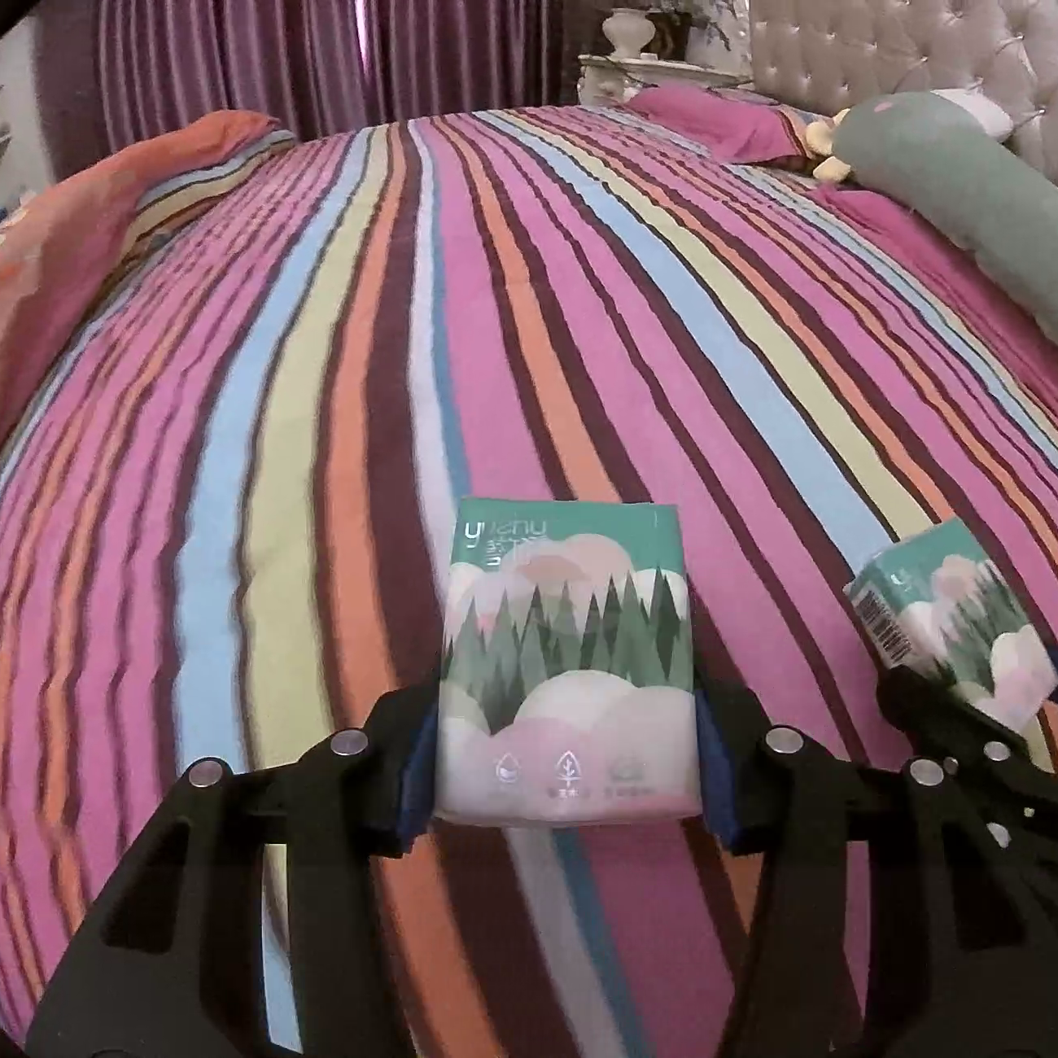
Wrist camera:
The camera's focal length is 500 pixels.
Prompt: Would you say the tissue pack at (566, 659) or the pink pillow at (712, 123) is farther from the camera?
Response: the pink pillow

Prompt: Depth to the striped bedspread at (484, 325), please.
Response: 26.6 centimetres

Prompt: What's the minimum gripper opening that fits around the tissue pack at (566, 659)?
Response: 4.7 centimetres

